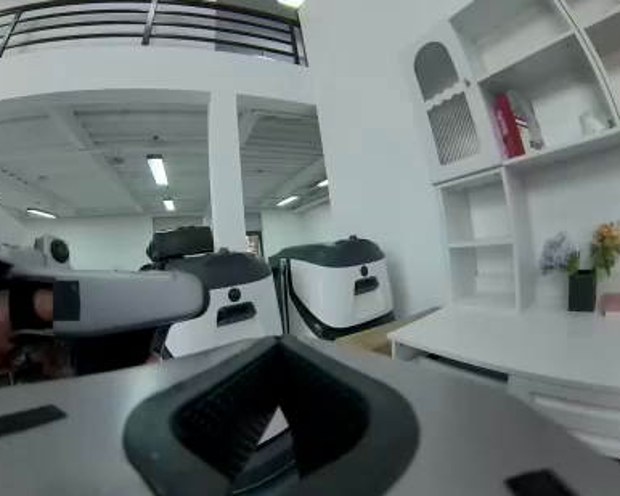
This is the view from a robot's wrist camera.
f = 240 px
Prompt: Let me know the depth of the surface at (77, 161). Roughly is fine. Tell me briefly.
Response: Its depth is about 7 feet.

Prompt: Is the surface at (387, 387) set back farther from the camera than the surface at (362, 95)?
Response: no

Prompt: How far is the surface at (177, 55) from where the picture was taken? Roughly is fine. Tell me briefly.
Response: The surface at (177, 55) sits about 5 feet away.

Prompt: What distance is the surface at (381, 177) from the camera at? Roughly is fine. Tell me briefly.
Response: 5 feet from the camera.

